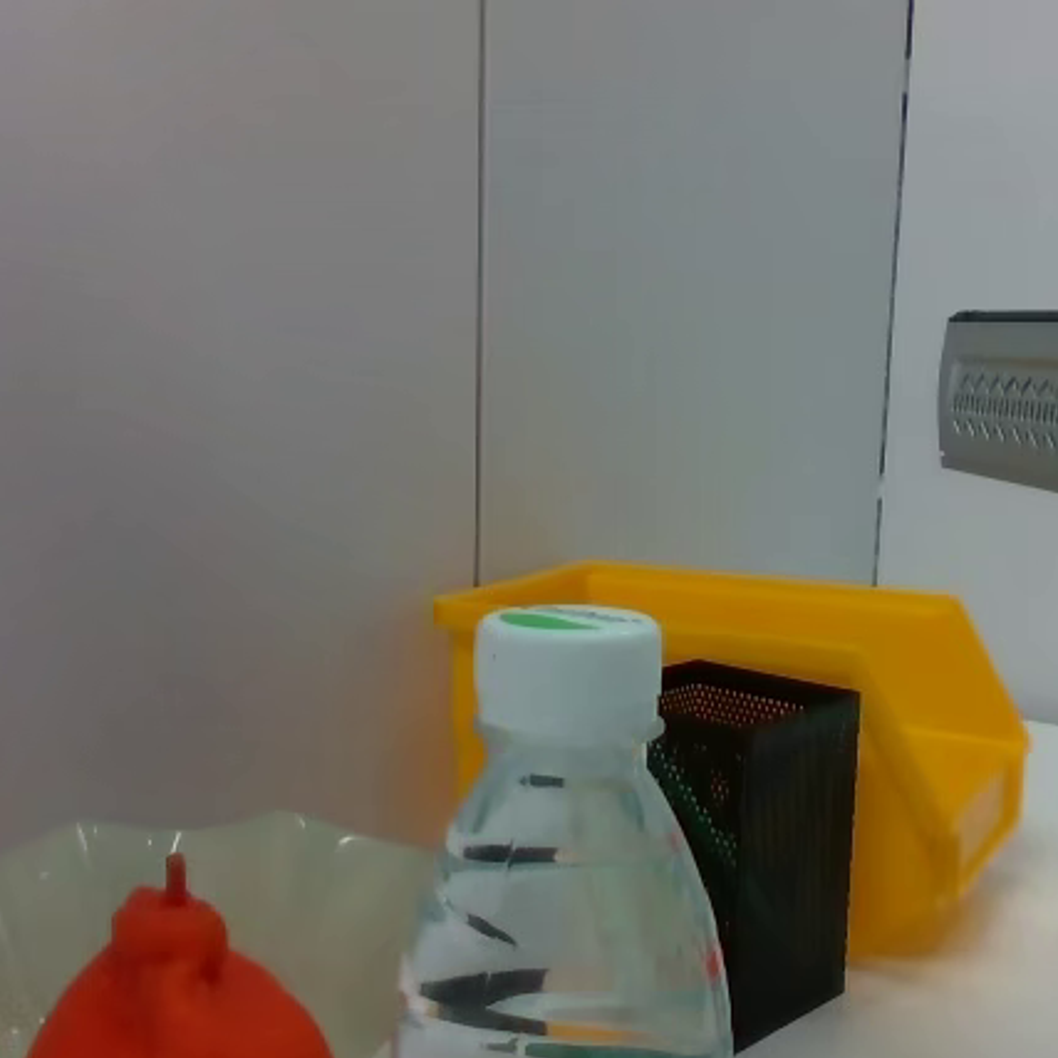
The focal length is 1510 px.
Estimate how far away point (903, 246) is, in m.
0.965
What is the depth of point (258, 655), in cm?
58.4
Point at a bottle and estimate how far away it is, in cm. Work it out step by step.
Position in the image: (561, 1041)
Opposite edges: (429, 898), (704, 898)
Span in the image = 704 - 429 = 275 px
Physical span ~ 4.8 cm
Distance from the camera = focal length * physical span / span in the image = 1510 * 4.8 / 275 = 26.4 cm
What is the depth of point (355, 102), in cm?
58.7
